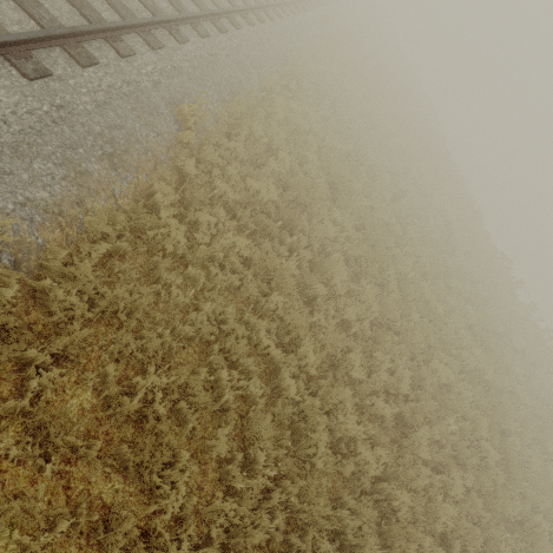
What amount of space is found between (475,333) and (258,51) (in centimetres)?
1227

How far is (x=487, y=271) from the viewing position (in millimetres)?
19378

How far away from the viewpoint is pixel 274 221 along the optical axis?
8.38 metres

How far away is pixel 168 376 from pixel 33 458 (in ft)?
5.08

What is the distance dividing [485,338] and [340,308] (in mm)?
8394

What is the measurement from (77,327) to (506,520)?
430 inches

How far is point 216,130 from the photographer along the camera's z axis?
27.6 ft

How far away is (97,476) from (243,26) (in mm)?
12560

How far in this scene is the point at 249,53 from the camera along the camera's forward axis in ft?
37.2

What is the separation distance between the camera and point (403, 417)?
8.14m

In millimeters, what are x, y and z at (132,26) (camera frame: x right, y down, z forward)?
(-2737, -4727, 7057)

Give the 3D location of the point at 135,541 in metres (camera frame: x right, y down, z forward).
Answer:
(-1.49, 2.79, 3.85)

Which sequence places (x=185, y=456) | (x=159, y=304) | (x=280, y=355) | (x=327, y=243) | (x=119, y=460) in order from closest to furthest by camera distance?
(x=119, y=460) < (x=185, y=456) < (x=159, y=304) < (x=280, y=355) < (x=327, y=243)

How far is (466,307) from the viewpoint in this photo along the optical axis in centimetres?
1437

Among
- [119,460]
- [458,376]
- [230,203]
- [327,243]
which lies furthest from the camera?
[458,376]

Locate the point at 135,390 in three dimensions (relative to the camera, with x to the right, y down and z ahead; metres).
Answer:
(-1.78, 1.44, 4.61)

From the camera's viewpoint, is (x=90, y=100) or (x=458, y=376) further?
(x=458, y=376)

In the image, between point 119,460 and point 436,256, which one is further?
point 436,256

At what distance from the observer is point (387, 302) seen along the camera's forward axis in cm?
998

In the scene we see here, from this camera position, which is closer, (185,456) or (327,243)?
(185,456)

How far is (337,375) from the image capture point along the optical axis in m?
7.40

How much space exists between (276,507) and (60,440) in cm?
291
